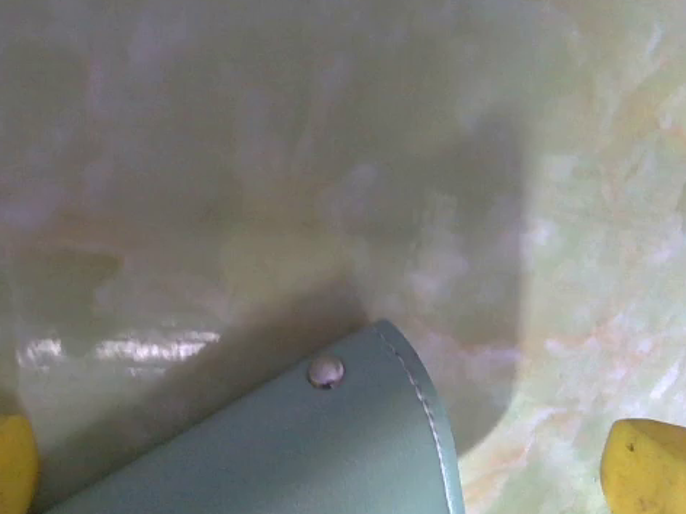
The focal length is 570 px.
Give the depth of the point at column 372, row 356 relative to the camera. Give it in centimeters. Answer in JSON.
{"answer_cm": 10.5}

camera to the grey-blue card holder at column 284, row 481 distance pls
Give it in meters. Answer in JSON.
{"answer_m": 0.092}

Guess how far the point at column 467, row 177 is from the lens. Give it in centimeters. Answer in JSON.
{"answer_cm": 11.9}

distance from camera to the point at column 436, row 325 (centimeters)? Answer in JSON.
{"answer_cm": 13.0}

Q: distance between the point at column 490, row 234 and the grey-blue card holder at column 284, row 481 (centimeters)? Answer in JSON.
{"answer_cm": 6.9}

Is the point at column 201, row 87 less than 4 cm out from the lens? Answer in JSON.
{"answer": false}

